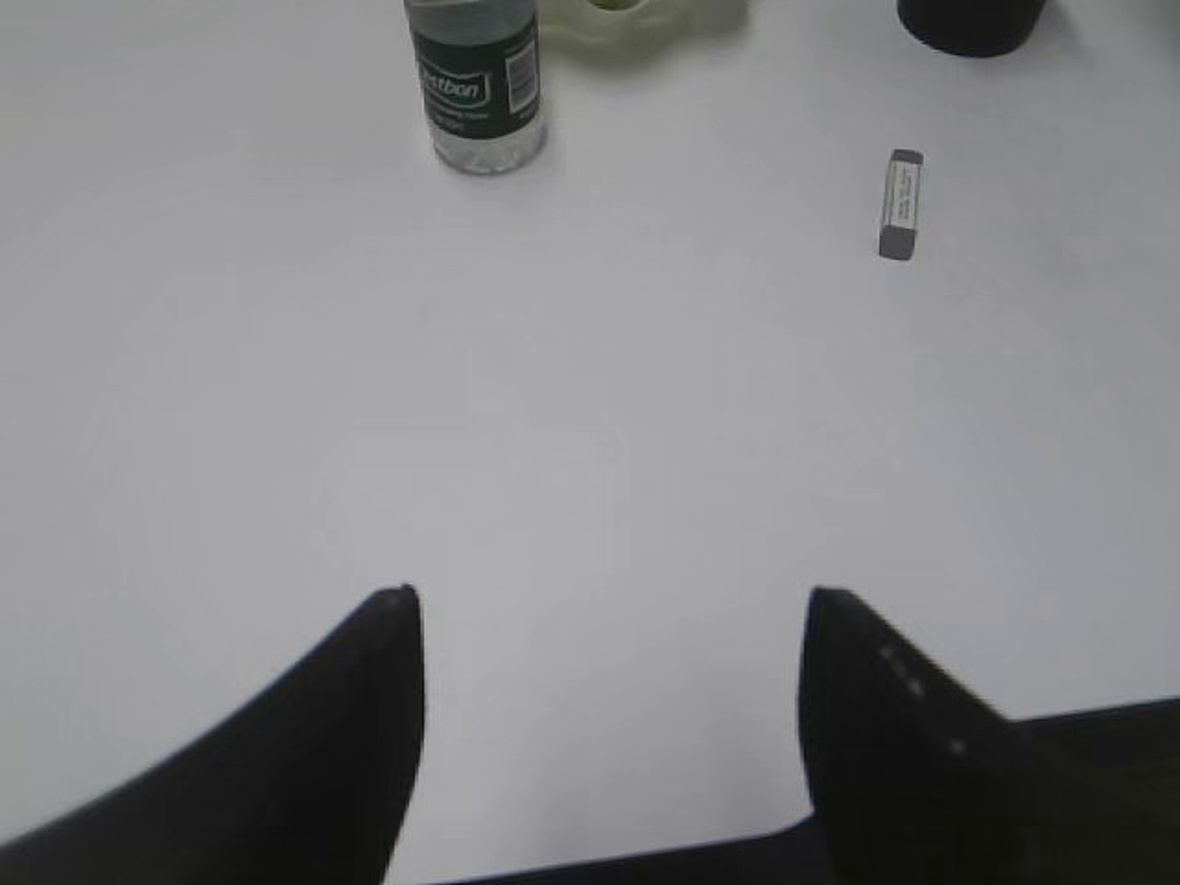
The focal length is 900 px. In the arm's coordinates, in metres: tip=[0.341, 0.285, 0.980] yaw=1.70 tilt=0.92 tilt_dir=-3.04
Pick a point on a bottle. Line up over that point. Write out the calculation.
Bottle: at (472, 45)
Where the gripper would land: (581, 853)
Offset right in the image ≈ -0.052 m
Offset up in the image ≈ 0.310 m
Image right, in the arm's axes = (cos(yaw), sin(yaw)) = (cos(1.70), sin(1.70)) = (-0.129, 0.992)
Image up, in the arm's axes = (-sin(yaw), cos(yaw)) = (-0.992, -0.129)
Move = offset right × image right + offset up × image up = -0.052 × (-0.129, 0.992) + 0.310 × (-0.992, -0.129) = (-0.301, -0.092) m
Target = tip + move = (0.341, 0.285) + (-0.301, -0.092) = (0.040, 0.193) m
Length of the move = √((-0.301)² + (-0.092)²) = 0.315 m
Lined up before moving (within 0.02 m)? 0.315 ≥ 0.02, so no
